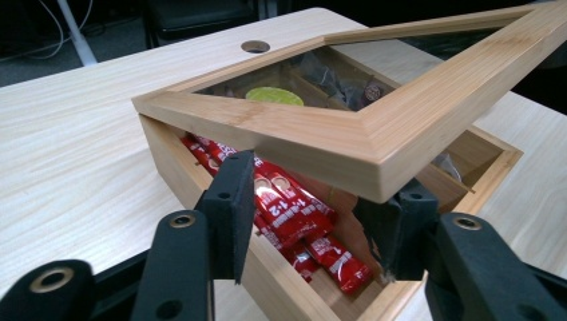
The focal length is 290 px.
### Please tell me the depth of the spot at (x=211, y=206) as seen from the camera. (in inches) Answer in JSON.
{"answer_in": 2.9}

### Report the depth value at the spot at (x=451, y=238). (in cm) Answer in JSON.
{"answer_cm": 6.3}

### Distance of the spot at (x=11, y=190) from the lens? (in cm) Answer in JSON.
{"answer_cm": 26.3}

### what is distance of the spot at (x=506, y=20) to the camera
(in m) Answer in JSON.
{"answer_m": 0.201}

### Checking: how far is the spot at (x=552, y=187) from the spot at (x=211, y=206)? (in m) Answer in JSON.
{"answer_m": 0.398}

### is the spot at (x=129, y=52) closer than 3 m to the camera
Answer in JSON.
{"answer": true}

